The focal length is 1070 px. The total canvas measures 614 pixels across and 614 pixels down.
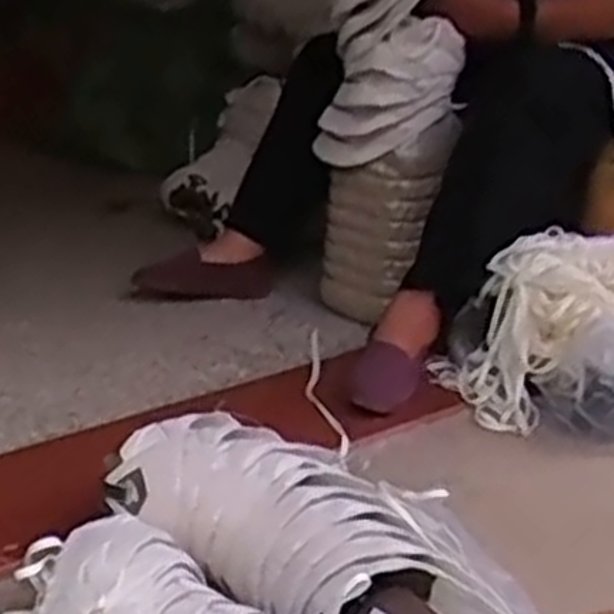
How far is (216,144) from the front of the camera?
205.2 centimetres

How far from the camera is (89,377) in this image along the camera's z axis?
1455 mm

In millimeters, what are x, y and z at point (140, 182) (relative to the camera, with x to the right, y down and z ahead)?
(-355, -265, 2269)

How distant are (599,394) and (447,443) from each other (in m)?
0.200

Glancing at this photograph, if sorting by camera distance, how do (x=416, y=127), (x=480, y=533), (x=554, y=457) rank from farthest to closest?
(x=416, y=127), (x=554, y=457), (x=480, y=533)

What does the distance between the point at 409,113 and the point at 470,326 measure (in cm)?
31.2

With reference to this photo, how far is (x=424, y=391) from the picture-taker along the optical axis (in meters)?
1.444

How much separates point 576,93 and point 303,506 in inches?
30.08

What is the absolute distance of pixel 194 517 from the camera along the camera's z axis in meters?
1.015

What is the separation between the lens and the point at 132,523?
97.6 centimetres

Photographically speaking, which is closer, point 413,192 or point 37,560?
point 37,560

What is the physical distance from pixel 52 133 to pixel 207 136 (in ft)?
1.650

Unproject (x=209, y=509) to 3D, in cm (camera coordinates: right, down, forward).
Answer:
(-9.6, 19.8, 103.6)

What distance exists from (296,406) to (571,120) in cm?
54.6

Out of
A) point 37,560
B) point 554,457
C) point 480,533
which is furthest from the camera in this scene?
point 554,457

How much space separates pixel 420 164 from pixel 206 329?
40.3cm

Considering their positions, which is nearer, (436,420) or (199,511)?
(199,511)

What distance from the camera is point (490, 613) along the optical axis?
0.975 metres

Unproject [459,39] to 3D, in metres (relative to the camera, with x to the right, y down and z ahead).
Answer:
(0.210, -0.372, 1.531)

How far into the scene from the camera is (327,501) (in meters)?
1.040

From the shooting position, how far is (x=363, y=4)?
146.9cm

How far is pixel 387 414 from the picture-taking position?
1345 millimetres

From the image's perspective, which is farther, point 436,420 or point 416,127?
point 416,127
